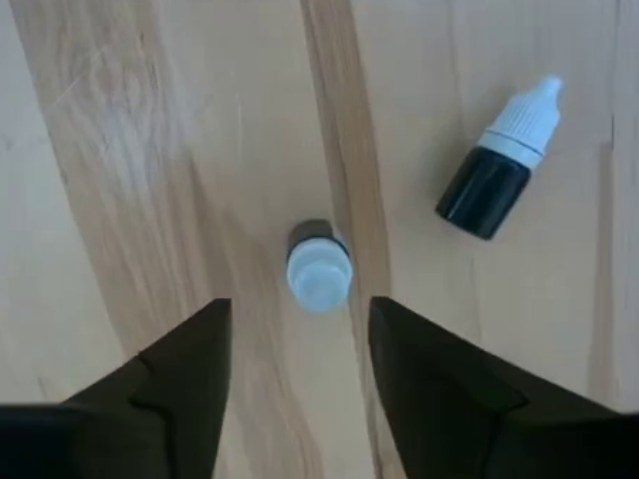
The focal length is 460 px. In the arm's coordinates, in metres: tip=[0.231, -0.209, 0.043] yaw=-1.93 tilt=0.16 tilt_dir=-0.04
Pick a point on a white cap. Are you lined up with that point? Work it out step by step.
White cap: at (320, 269)
Going straight down, the gripper lands at: (302, 300)
Offset right in the picture: about 0.004 m
Offset up in the picture: about 0.008 m
Picture right, in the arm's axes = (cos(yaw), sin(yaw)) = (cos(-1.93), sin(-1.93)) = (-0.352, -0.936)
Picture up, in the arm's axes = (-sin(yaw), cos(yaw)) = (0.936, -0.352)
Move = offset right * picture right + offset up * picture up = 0.004 * (-0.352, -0.936) + 0.008 * (0.936, -0.352) = (0.006, -0.007) m
Target = tip + move = (0.231, -0.209) + (0.006, -0.007) = (0.237, -0.216) m
Length of the move = sqrt(0.006^2 + (-0.007)^2) = 0.009 m
Lined up (within 0.02 m)? 0.009 < 0.02, so yes
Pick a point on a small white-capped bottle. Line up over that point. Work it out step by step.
Small white-capped bottle: at (490, 179)
Going straight down, the gripper lands at: (302, 300)
Offset right in the picture: about 0.055 m
Offset up in the picture: about 0.031 m
Picture right, in the arm's axes = (cos(yaw), sin(yaw)) = (cos(-1.93), sin(-1.93)) = (-0.352, -0.936)
Picture up, in the arm's axes = (-sin(yaw), cos(yaw)) = (0.936, -0.352)
Move = offset right * picture right + offset up * picture up = 0.055 * (-0.352, -0.936) + 0.031 * (0.936, -0.352) = (0.010, -0.062) m
Target = tip + move = (0.231, -0.209) + (0.010, -0.062) = (0.241, -0.271) m
Length of the move = sqrt(0.010^2 + (-0.062)^2) = 0.063 m
Lined up to begin with (within 0.02 m)? 0.063 >= 0.02, so no
